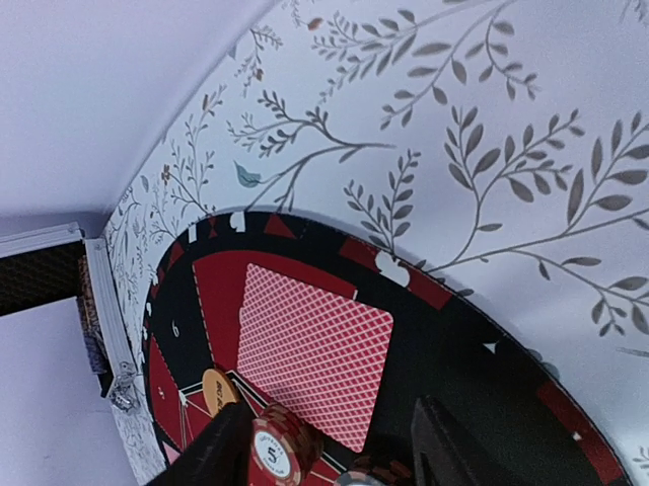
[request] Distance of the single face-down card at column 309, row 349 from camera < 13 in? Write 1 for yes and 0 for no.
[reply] 1
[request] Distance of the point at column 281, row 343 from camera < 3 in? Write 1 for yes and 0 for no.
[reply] 0
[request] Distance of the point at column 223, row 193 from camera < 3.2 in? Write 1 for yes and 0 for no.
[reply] 0
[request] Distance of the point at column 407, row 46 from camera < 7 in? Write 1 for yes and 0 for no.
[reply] 1
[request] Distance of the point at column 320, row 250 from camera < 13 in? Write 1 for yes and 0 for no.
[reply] 1
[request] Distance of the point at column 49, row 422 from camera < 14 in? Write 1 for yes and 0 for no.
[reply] 0
